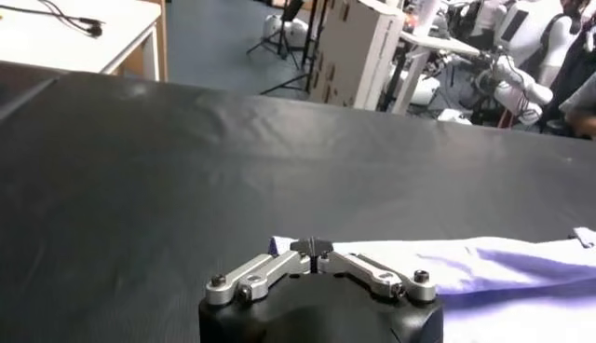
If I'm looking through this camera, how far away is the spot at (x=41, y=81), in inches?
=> 17.7 inches
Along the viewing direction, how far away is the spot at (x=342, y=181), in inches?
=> 15.9 inches
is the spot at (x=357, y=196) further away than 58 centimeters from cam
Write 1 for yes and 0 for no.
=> 0
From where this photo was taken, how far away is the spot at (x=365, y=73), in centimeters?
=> 127.7 centimeters
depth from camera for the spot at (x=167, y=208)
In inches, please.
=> 12.2 inches
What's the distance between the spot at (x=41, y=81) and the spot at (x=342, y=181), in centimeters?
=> 46.5 centimeters
